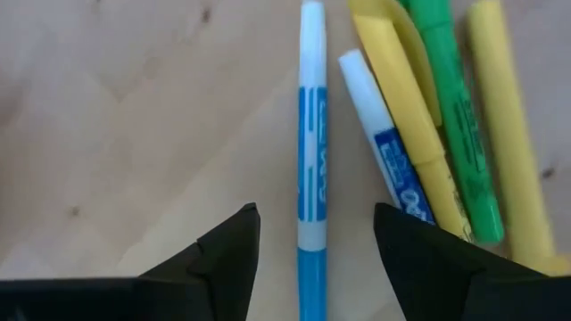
1. Homework: in the wrist camera image, how far above or below the gripper axis is the white dry-erase marker @ (401,177) in meters?
Up: 0.016 m.
2. Sideways, where's the white dry-erase marker @ (401,177) compared to the fingertips in meters?
Right: 0.030 m.
3. Going by the picture from the wrist, should the gripper shift up or shift down to point at the green marker @ (431,14)?
Up.
